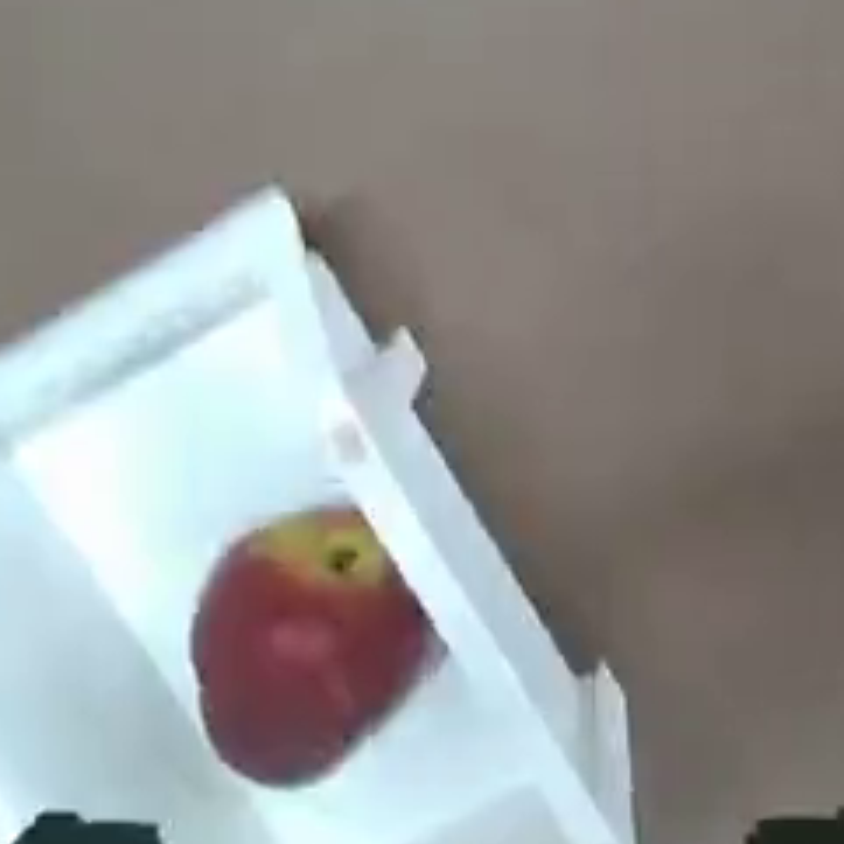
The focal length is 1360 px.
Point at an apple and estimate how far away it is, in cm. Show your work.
Pixel: (309, 635)
Endpoints: (235, 547), (356, 740)
Size in the image = sqrt((356 - 235)^2 + (740 - 547)^2) = 228 px
Physical size ≈ 7.0 cm
Depth = focal length * physical size / size in the image = 1360 * 7.0 / 228 = 41.8 cm
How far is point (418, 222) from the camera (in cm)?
43.6
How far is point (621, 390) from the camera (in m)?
0.448
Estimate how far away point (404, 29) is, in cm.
42.2
